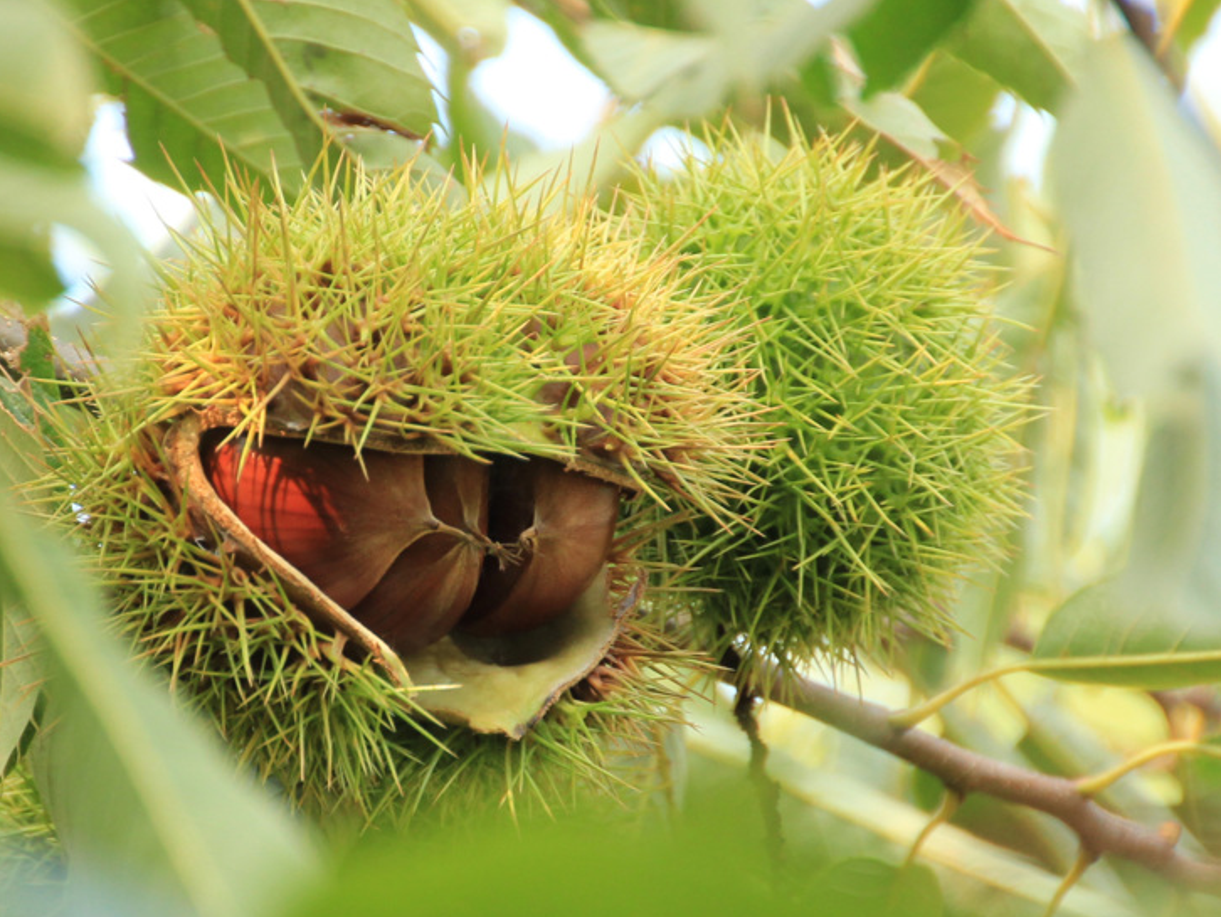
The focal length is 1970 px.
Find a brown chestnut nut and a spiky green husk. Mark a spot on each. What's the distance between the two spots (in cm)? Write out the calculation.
Brown chestnut nut: pixel (364, 527), depth ~ 19.1 cm
Spiky green husk: pixel (448, 337), depth ~ 19.1 cm
Offset across the image ~ 2.0 cm
Depth offset = 19.1 - 19.1 = 0.0 cm
Distance = sqrt(offset across the image**2 + depth offset**2) = sqrt(2.0**2 + 0.0**2) = 2.0 cm
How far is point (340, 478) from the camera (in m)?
0.19
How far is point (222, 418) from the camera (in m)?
0.19
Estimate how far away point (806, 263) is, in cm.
23.4
